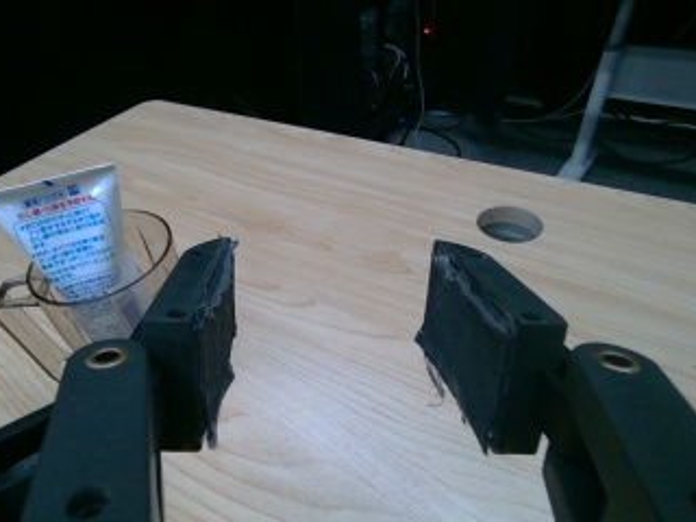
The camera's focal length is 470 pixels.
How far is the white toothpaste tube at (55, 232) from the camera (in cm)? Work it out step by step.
Physical size ≈ 7.0 cm
Edge pixels: (43, 180), (77, 322)
Size in the image = √((77 - 43)² + (322 - 180)²) = 146 px
Distance from the camera = focal length · physical size / size in the image = 470 · 7.0 / 146 = 22.5 cm
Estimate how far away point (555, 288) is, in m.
0.325
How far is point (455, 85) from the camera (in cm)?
182.1
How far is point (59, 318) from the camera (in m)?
0.237
